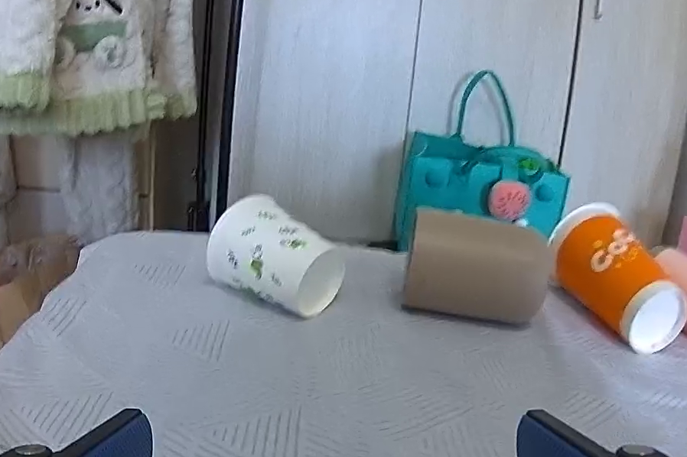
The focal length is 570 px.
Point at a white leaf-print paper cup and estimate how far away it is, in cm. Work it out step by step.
Pixel: (264, 253)
Opposite edges: (214, 227), (342, 279)
Size in pixels = sqrt((342 - 214)^2 + (279 - 227)^2) = 138 px
Actual size: about 9.7 cm
Distance from the camera = focal length * actual size / size in pixels = 570 * 9.7 / 138 = 40.1 cm
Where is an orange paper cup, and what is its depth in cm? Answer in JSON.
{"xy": [603, 267], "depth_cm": 42.9}
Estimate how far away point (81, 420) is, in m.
0.25
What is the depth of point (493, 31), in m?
1.02
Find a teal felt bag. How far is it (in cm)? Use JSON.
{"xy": [446, 173], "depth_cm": 92.1}
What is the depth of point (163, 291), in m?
0.40
